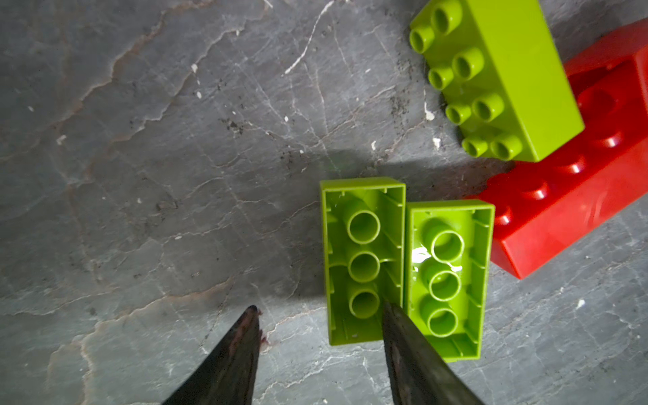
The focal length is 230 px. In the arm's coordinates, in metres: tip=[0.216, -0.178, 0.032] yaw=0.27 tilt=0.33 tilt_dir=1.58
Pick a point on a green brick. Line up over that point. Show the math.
Green brick: at (449, 231)
Spot straight below the gripper: (323, 318)
Gap right in the image ≈ 0.049 m
Gap up in the image ≈ 0.037 m
Image right, in the arm's axes = (cos(yaw), sin(yaw)) = (cos(0.27), sin(0.27)) = (0.964, 0.267)
Image up, in the arm's axes = (-sin(yaw), cos(yaw)) = (-0.267, 0.964)
Move = gap right × image right + gap up × image up = 0.049 × (0.964, 0.267) + 0.037 × (-0.267, 0.964) = (0.037, 0.049) m
New position = tip + move = (0.216, -0.178) + (0.037, 0.049) = (0.253, -0.129) m
Distance to move = √(0.037² + 0.049²) = 0.061 m
Lined up before the move (within 0.02 m)? 0.061 ≥ 0.02, so no
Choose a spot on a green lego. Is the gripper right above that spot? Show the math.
Green lego: at (484, 44)
Spot straight below the gripper: (323, 318)
Gap right in the image ≈ 0.051 m
Gap up in the image ≈ 0.097 m
Image right, in the arm's axes = (cos(yaw), sin(yaw)) = (cos(0.27), sin(0.27)) = (0.964, 0.267)
Image up, in the arm's axes = (-sin(yaw), cos(yaw)) = (-0.267, 0.964)
Move = gap right × image right + gap up × image up = 0.051 × (0.964, 0.267) + 0.097 × (-0.267, 0.964) = (0.023, 0.107) m
New position = tip + move = (0.216, -0.178) + (0.023, 0.107) = (0.239, -0.071) m
Distance to move = √(0.023² + 0.107²) = 0.109 m
Lined up (within 0.02 m)? 0.109 ≥ 0.02, so no
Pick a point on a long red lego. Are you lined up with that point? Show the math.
Long red lego: at (557, 197)
Spot straight below the gripper: (323, 318)
Gap right in the image ≈ 0.087 m
Gap up in the image ≈ 0.049 m
Image right, in the arm's axes = (cos(yaw), sin(yaw)) = (cos(0.27), sin(0.27)) = (0.964, 0.267)
Image up, in the arm's axes = (-sin(yaw), cos(yaw)) = (-0.267, 0.964)
Move = gap right × image right + gap up × image up = 0.087 × (0.964, 0.267) + 0.049 × (-0.267, 0.964) = (0.071, 0.070) m
New position = tip + move = (0.216, -0.178) + (0.071, 0.070) = (0.287, -0.108) m
Distance to move = √(0.071² + 0.070²) = 0.100 m
Lined up (within 0.02 m)? 0.100 ≥ 0.02, so no
